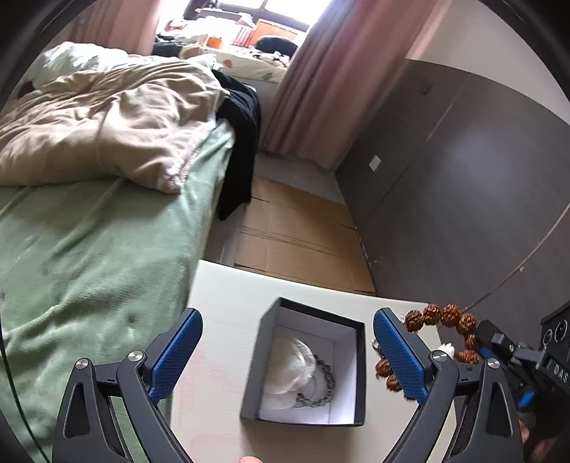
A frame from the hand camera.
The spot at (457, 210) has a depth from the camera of 0.652 m.
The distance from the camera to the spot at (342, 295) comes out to 0.316 m.
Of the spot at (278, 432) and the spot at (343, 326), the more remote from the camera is the spot at (343, 326).
